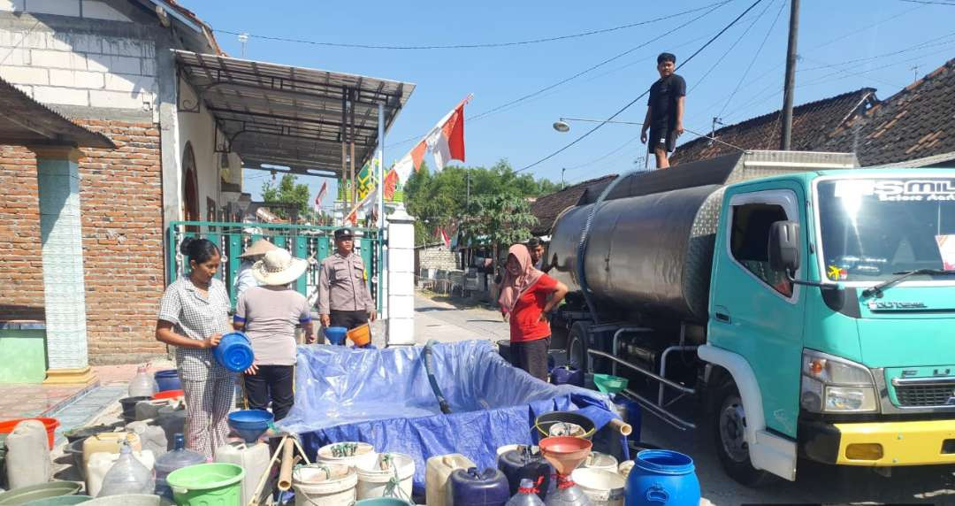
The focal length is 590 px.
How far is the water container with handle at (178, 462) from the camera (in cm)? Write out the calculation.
Edges: (194, 451), (156, 493)
Physical size ≈ 32.4 cm
Apparent size = √((194 − 156)² + (493 − 451)²) = 57 px
Distance from the camera = focal length × physical size ÷ apparent size = 590 × 32.4 ÷ 57 = 335.4 cm
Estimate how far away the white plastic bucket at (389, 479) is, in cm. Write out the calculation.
Edges: (357, 473), (414, 473)
Physical size ≈ 32.6 cm
Apparent size = 414 − 357 = 57 px
Distance from the camera = focal length × physical size ÷ apparent size = 590 × 32.6 ÷ 57 = 337.4 cm
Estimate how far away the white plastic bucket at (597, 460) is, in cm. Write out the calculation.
Edges: (581, 464), (617, 468)
Physical size ≈ 22.0 cm
Apparent size = √((617 − 581)² + (468 − 464)²) = 36 px
Distance from the camera = focal length × physical size ÷ apparent size = 590 × 22.0 ÷ 36 = 360.6 cm
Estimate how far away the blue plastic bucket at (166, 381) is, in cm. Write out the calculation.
Edges: (154, 379), (181, 379)
Physical size ≈ 25.4 cm
Apparent size = 181 − 154 = 27 px
Distance from the camera = focal length × physical size ÷ apparent size = 590 × 25.4 ÷ 27 = 555.0 cm
